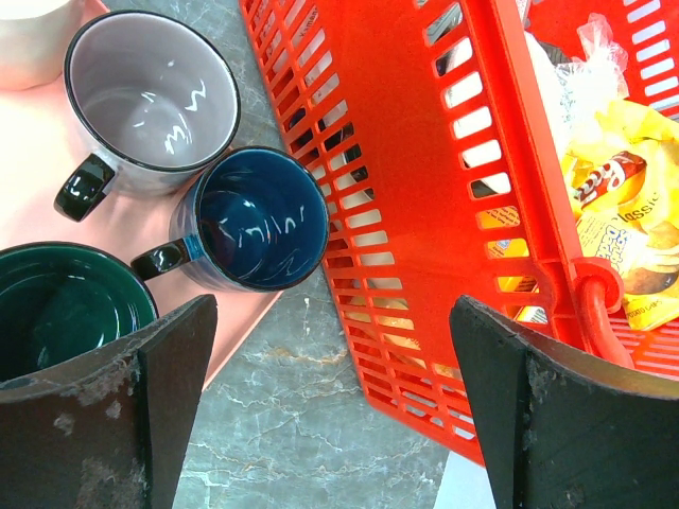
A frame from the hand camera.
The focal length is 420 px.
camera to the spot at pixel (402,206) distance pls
Along the camera's viewing axis, the spot at pixel (402,206) is 25.2 centimeters out.

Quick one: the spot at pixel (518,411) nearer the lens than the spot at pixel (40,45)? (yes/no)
yes

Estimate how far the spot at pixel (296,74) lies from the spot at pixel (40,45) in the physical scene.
As the crow flies, the spot at pixel (40,45) to the spot at pixel (296,74) is 15.4 centimeters.

